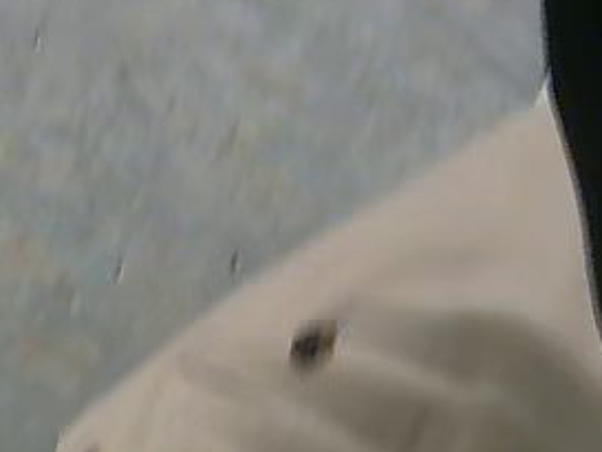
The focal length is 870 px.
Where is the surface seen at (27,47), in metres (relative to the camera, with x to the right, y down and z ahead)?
(-0.147, -0.096, 0.461)

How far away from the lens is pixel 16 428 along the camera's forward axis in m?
0.438

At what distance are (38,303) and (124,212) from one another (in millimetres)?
68

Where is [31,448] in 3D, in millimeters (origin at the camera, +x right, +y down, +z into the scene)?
(-142, 118, 440)

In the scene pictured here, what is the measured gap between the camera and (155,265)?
47.6cm

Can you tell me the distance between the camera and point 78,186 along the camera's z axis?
46.4 centimetres

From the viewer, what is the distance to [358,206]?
52.2cm

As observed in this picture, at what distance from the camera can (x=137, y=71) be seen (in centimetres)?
48.3

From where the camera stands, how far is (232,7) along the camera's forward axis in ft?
1.662

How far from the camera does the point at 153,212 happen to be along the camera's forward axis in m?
0.478

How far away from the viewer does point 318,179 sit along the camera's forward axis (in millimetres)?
516

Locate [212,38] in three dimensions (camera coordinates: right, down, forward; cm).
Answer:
(-5.1, -10.6, 50.0)

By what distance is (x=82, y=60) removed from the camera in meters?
0.472
